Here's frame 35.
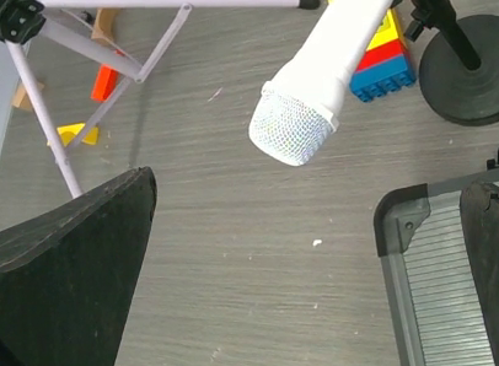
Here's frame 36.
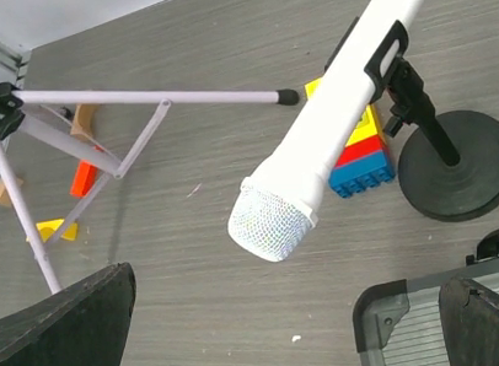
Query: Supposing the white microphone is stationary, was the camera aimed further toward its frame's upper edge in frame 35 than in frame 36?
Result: no
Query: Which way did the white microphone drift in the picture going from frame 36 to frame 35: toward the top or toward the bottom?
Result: toward the top
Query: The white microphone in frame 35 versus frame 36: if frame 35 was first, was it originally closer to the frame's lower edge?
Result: no
